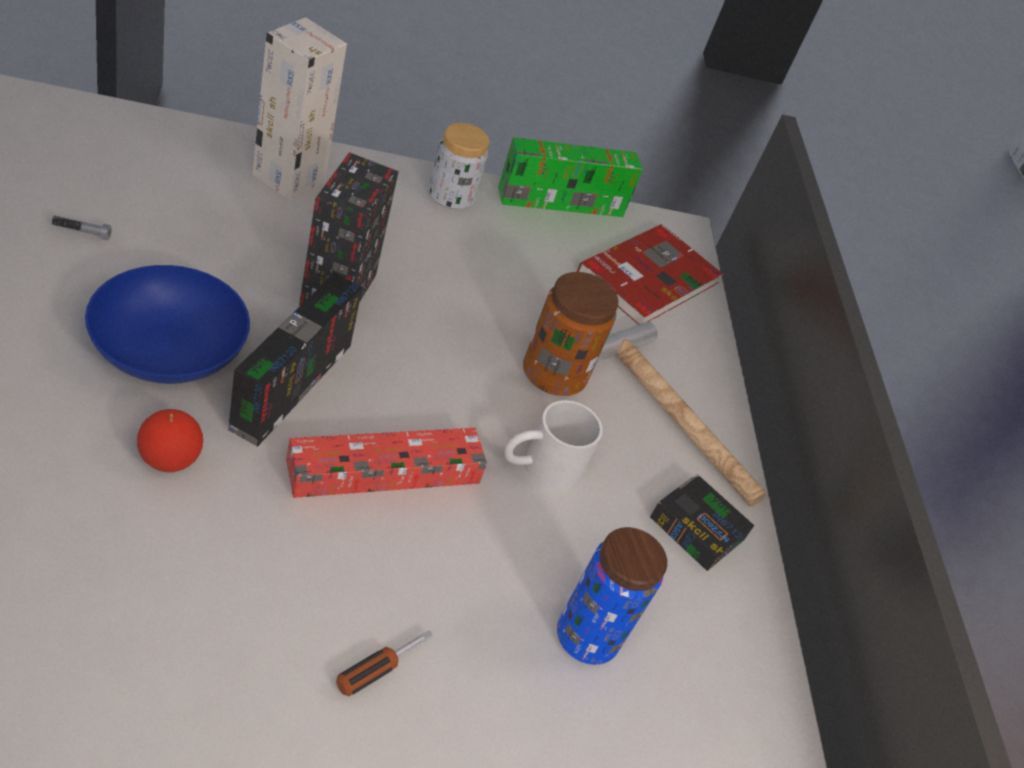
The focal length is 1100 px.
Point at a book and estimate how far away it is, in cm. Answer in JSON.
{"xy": [652, 273], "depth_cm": 148.7}
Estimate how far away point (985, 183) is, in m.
3.880
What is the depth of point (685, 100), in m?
3.746
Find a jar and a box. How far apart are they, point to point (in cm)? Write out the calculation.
Jar: pixel (612, 595), depth: about 98.4 cm
Box: pixel (569, 177), depth: about 151.6 cm
Gap in the image plane: about 47.3 cm
Depth gap = 151.6 - 98.4 = 53.2 cm
Distance = sqrt(gap in the image plane^2 + depth gap^2) = sqrt(47.3^2 + 53.2^2) = 71.2 cm
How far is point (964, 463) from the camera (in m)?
2.845
